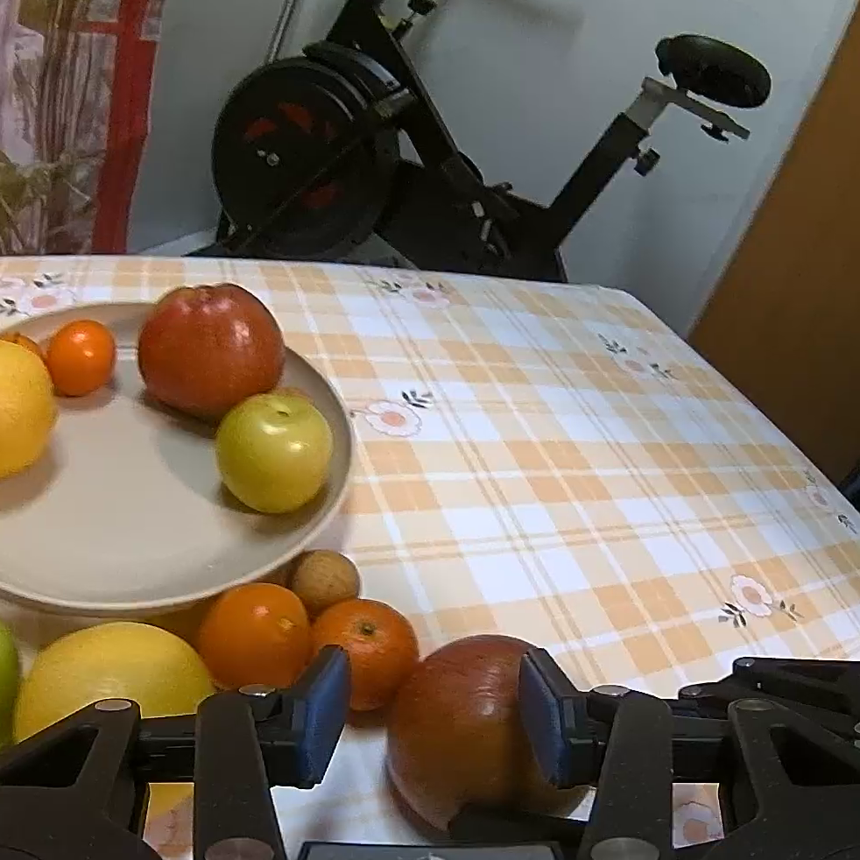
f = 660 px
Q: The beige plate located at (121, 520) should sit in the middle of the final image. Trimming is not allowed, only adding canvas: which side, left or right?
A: left
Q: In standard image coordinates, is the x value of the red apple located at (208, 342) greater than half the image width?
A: no
